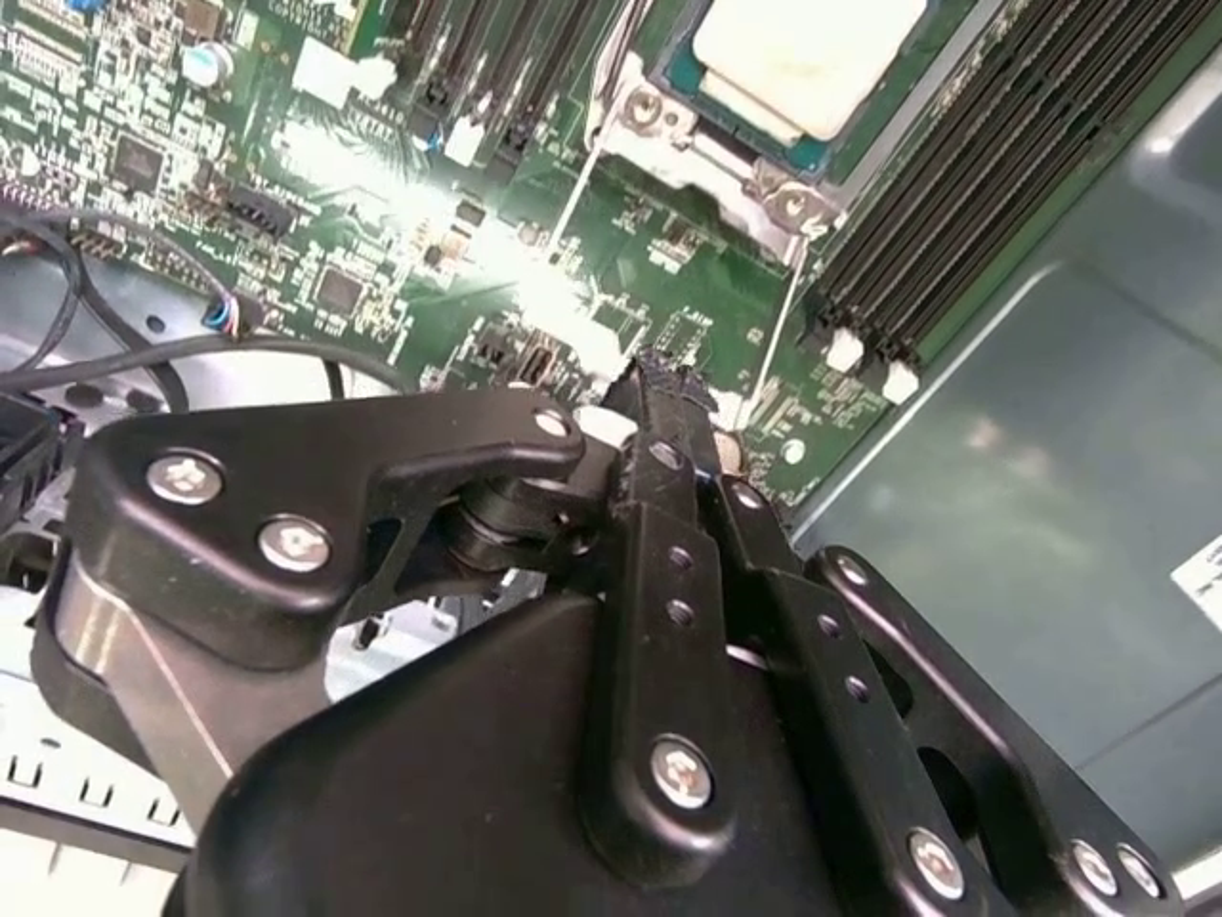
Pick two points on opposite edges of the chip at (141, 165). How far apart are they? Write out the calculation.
Actual span ≈ 1.2 cm
Endpoints: (113, 158), (161, 170)
Span in the image = sqrt((161 - 113)^2 + (170 - 158)^2) = 49 px
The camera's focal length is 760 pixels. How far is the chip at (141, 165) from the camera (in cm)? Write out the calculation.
Distance from the camera = focal length * actual span / span in the image = 760 * 1.2 / 49 = 18.6 cm
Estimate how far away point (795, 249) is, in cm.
20.2
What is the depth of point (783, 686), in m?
0.088
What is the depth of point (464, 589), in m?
0.106
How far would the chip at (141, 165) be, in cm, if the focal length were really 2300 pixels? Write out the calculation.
Distance from the camera = focal length * actual span / span in the image = 2300 * 1.2 / 49 = 56.3 cm
